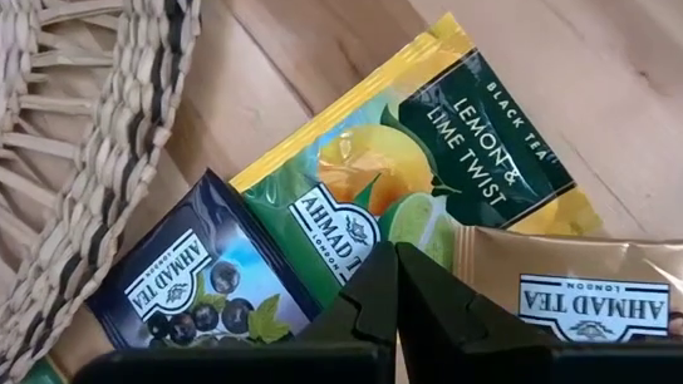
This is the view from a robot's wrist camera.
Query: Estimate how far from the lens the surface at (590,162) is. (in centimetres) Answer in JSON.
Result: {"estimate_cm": 7.9}
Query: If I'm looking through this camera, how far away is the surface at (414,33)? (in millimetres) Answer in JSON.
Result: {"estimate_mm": 86}
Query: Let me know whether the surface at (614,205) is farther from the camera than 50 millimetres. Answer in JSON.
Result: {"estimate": true}
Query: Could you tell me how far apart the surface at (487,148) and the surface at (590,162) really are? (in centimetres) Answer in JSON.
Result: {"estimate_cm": 2.0}
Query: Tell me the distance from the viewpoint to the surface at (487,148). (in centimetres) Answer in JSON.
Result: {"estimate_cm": 8.4}
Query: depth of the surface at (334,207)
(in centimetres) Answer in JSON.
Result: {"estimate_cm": 9.1}
